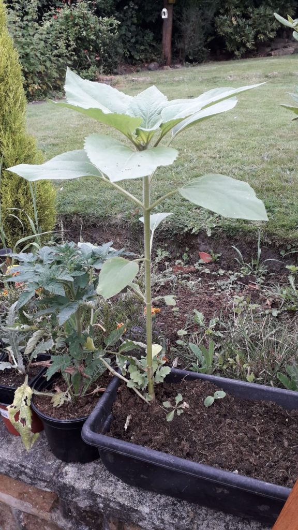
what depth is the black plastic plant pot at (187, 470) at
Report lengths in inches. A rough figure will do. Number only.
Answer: 39
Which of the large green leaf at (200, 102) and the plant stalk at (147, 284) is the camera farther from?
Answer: plant stalk
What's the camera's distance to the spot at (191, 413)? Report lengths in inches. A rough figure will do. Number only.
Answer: 47
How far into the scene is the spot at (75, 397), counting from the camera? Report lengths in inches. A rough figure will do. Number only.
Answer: 49
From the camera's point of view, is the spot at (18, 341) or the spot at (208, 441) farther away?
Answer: spot at (18, 341)
